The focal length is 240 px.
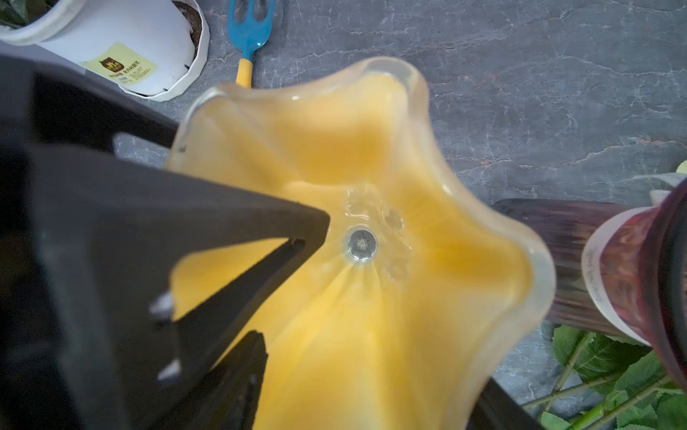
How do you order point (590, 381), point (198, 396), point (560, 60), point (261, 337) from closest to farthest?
point (198, 396), point (261, 337), point (590, 381), point (560, 60)

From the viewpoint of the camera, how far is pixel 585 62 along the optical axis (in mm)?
274

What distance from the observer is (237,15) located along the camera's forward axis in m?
0.353

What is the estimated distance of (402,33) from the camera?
1.027 feet

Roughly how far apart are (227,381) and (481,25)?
1.307ft

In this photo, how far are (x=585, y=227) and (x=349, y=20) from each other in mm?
340

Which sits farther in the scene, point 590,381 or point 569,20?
point 569,20

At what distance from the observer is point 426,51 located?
0.306 metres

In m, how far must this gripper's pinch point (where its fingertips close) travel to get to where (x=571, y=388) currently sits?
0.306

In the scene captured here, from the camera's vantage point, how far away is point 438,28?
306mm

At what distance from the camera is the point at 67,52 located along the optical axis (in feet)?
0.852

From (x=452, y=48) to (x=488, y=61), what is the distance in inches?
1.79

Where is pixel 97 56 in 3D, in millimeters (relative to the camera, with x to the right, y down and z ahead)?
(-280, -160, 271)

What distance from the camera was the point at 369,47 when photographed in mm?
319

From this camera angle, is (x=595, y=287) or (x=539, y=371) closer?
(x=595, y=287)

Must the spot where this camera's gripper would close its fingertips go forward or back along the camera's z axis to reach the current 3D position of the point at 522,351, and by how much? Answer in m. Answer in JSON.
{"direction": "forward", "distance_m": 0.166}

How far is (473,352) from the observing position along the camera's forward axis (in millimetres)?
75

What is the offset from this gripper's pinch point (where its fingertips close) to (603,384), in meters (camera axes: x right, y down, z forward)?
(0.254, 0.111, 0.142)

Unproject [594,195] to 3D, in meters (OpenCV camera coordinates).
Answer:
(0.272, -0.014, 0.261)

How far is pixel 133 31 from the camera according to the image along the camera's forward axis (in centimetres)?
27.0

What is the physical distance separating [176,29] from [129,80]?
3.49 inches

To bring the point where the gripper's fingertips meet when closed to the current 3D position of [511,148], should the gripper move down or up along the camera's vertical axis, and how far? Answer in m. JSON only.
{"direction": "up", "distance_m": 0.115}

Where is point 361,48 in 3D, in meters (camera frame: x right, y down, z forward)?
(0.022, -0.198, 0.321)

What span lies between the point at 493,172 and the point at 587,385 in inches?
8.67

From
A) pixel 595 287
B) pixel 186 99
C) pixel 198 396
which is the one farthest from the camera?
pixel 186 99

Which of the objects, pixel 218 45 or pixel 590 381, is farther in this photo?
pixel 218 45

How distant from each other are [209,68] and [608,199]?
52.8 centimetres
